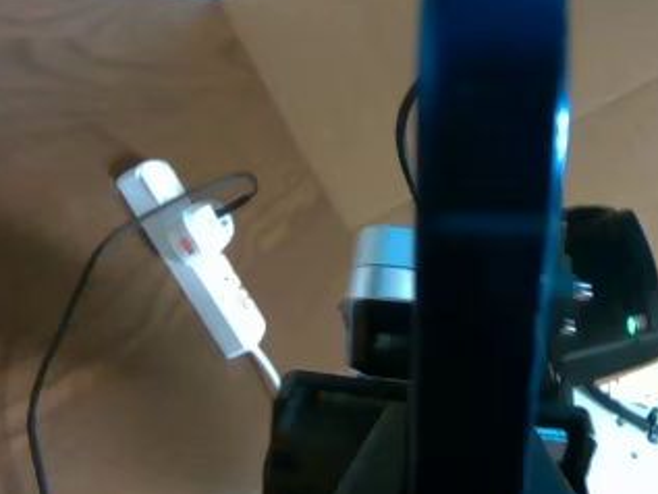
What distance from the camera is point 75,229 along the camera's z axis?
613mm

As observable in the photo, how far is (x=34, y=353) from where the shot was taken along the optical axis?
20.80 inches

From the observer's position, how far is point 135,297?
637mm

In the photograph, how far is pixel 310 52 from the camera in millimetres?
1037

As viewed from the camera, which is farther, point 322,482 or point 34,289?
point 34,289

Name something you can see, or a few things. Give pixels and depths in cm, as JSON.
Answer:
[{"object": "phone", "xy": [490, 181], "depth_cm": 5.2}]

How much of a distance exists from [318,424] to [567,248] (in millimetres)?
128

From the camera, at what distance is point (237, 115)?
0.96 metres

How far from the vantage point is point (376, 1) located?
38.16 inches

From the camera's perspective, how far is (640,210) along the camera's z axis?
0.93 metres

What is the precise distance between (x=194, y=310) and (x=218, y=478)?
0.527 ft

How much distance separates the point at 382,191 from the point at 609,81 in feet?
1.27

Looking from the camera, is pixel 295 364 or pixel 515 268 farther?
pixel 295 364

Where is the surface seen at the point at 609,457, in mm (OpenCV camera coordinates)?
(141, 107, 326)

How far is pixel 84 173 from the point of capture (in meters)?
0.65

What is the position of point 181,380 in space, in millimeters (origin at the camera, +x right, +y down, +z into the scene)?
(-125, 117, 642)

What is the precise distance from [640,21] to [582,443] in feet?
2.63

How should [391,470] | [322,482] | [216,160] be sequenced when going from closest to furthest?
[391,470] < [322,482] < [216,160]
